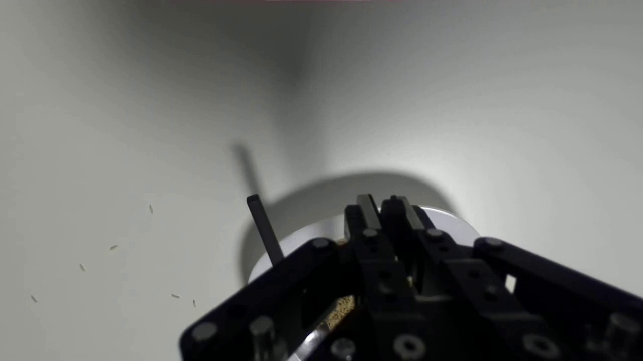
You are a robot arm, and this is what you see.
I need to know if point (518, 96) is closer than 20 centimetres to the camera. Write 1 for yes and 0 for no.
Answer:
0
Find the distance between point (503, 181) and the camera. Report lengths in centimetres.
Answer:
Point (503, 181) sits about 29.5 centimetres away.
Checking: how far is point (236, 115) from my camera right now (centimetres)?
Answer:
It's 27.4 centimetres away.
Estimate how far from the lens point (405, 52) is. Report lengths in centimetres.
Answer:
Approximately 26.1 centimetres.
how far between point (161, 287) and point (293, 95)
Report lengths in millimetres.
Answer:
About 221 millimetres, straight-line.
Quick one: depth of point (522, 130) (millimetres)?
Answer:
About 281 millimetres from the camera.
